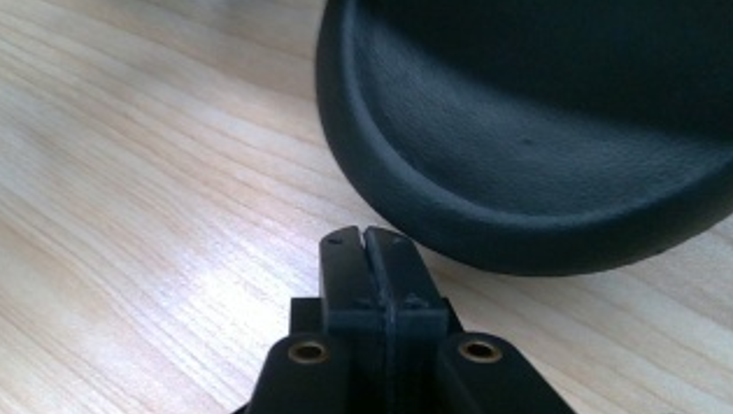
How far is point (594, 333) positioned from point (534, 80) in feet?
0.212

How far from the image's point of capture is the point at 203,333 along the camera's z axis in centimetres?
13.6

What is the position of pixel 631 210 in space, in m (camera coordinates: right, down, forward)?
(0.042, 0.001, 0.084)

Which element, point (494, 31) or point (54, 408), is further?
point (54, 408)

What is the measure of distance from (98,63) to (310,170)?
0.244ft

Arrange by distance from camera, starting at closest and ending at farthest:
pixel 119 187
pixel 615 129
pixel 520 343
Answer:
1. pixel 615 129
2. pixel 520 343
3. pixel 119 187

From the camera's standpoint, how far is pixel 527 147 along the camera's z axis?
89mm

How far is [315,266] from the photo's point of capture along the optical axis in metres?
0.132

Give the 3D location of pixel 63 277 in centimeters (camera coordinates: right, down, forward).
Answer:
(-9.2, 2.1, 14.4)

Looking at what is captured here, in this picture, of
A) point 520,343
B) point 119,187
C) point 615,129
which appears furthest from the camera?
point 119,187

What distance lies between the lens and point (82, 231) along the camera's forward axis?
0.144 meters

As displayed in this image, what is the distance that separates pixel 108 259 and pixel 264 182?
0.053m

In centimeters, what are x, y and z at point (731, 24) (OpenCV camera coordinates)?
(5.5, -2.8, 8.4)

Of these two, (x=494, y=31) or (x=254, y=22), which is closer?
(x=494, y=31)

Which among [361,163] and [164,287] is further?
[164,287]

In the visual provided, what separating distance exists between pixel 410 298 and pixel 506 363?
0.016 metres

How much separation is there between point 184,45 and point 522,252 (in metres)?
0.109

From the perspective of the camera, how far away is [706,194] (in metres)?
0.087

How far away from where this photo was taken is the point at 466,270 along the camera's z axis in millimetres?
127

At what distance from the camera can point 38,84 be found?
15.0cm

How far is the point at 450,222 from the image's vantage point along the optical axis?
0.090 metres

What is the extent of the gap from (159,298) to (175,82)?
2.44 inches

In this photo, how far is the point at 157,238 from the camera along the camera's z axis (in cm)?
14.0
